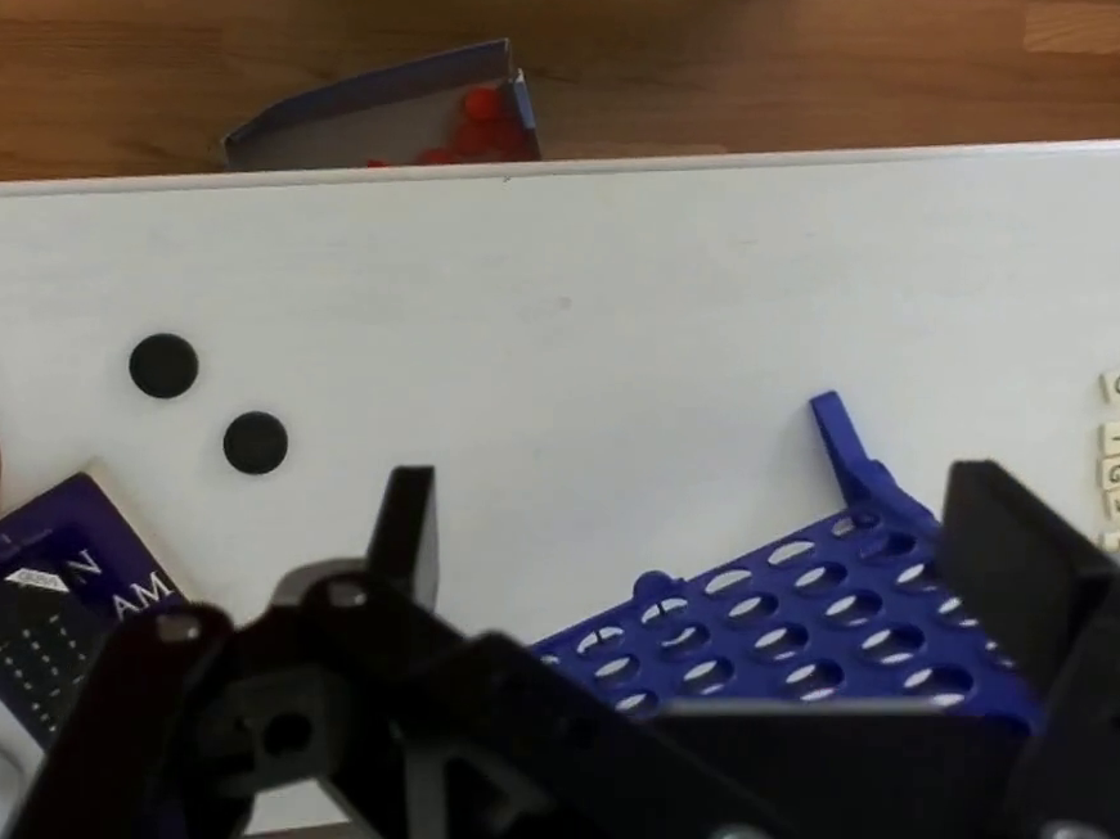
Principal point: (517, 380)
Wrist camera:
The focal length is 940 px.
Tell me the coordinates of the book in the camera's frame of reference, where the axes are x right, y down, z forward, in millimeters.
[-216, 91, 427]
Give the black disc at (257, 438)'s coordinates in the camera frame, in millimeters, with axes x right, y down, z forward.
[-133, 28, 481]
